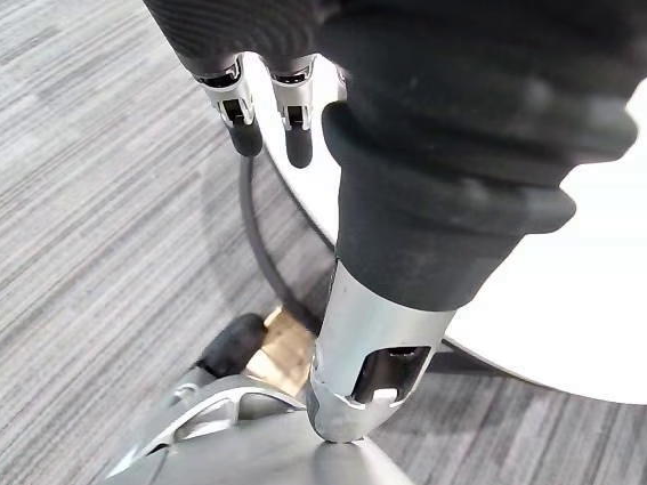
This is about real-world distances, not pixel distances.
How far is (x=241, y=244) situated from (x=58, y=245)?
0.274m

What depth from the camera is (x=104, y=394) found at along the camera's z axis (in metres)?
0.503

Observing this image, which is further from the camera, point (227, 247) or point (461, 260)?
point (227, 247)

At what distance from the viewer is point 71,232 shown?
0.559m

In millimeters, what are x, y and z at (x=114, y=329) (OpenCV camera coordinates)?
(-315, 131, 529)

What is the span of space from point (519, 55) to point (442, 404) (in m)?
0.641

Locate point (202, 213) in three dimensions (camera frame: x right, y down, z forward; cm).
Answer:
(-21.0, -5.0, 60.6)

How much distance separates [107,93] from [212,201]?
292mm

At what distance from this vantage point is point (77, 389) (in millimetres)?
500

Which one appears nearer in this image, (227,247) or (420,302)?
(420,302)

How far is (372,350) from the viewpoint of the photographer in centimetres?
8.1

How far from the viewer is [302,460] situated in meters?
0.122

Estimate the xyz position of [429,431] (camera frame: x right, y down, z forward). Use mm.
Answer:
(176, 313, 559)

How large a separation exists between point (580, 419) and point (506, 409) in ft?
0.517

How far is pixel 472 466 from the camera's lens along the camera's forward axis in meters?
0.555

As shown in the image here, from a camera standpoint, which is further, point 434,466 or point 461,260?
point 434,466

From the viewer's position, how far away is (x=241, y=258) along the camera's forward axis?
59.3 centimetres

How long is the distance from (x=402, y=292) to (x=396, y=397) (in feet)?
0.137

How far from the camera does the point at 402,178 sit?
0.053 metres

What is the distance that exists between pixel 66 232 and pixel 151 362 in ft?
0.812

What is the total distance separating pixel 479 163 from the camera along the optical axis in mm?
49
